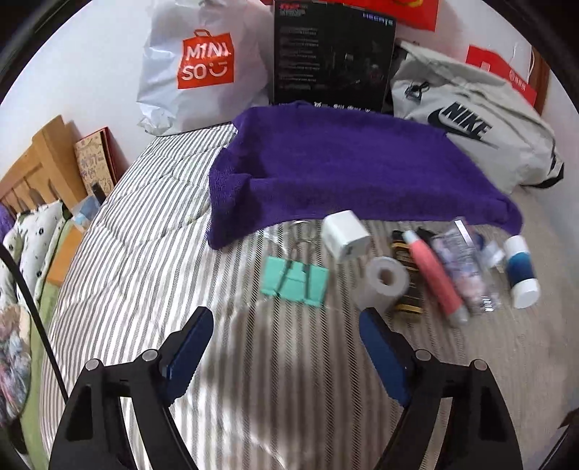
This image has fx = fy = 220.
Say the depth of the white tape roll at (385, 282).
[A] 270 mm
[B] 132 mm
[B]
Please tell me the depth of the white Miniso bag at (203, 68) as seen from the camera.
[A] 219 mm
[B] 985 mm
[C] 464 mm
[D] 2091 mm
[A]
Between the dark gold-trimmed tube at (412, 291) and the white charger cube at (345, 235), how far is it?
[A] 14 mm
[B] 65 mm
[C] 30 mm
[B]
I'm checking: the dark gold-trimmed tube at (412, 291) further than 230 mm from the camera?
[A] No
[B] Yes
[A]
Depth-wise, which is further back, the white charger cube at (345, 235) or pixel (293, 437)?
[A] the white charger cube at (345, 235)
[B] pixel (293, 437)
[A]
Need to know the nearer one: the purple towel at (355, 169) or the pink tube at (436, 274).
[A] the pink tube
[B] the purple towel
[A]
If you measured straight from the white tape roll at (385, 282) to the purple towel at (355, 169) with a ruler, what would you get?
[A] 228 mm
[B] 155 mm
[B]
